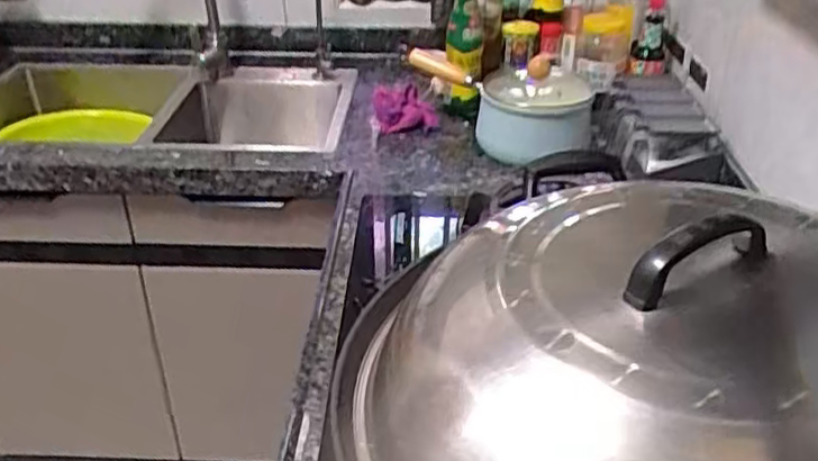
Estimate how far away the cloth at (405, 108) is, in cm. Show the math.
Endpoints: (373, 111), (438, 111)
Real size ≈ 12.4 cm
Apparent size = 438 − 373 = 65 px
Focal length ≈ 760 px
Distance = focal length × real size ÷ apparent size = 760 × 12.4 ÷ 65 = 145.0 cm
